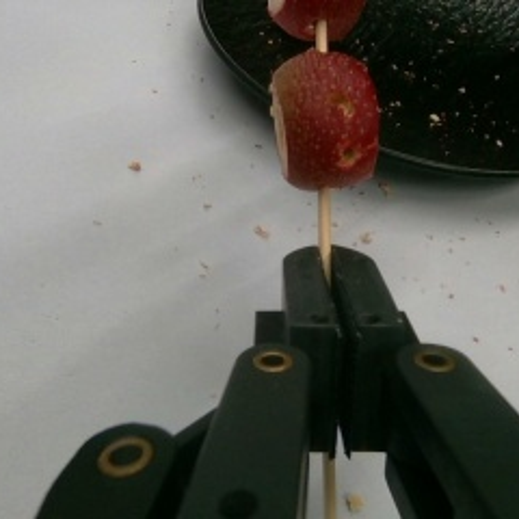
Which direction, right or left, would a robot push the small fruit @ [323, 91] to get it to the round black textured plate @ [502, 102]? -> right
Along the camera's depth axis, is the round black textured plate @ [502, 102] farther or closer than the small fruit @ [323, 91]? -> farther
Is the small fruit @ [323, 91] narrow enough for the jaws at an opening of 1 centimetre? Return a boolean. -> false
